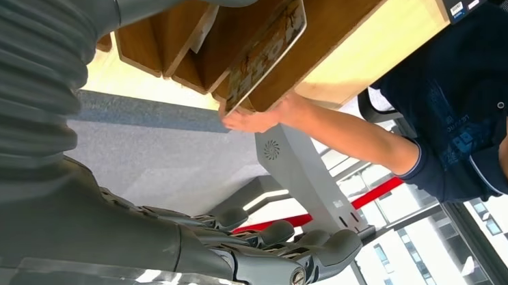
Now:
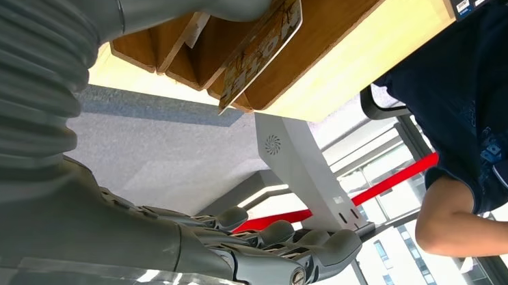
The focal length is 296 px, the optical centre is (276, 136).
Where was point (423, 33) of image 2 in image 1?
[419, 36]
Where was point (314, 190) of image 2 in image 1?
[314, 194]
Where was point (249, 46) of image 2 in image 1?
[254, 50]
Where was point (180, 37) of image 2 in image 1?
[186, 43]
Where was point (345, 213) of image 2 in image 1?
[345, 217]
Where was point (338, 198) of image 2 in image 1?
[337, 202]
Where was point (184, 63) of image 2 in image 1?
[189, 67]
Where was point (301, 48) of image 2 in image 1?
[303, 51]
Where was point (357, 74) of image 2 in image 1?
[356, 76]
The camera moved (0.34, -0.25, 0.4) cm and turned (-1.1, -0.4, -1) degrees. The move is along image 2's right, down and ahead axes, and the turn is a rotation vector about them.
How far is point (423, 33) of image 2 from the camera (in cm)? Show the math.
Match in image 1: (419, 36)
Lens distortion: small
Without the rotation = (419, 36) rotated by (1.1, 0.4, 1) degrees = (424, 32)
Shift in x = 424 − 423 = 1 px, too small to triangulate
Depth by eye ≈ 47.0 cm
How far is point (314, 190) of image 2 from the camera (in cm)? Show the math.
Match in image 1: (314, 194)
Lens distortion: small
Without the rotation = (314, 194) rotated by (1.1, 0.4, 1) degrees = (315, 189)
Shift in x = 315 − 314 = 1 px, too small to triangulate
Depth by eye ≈ 118.1 cm
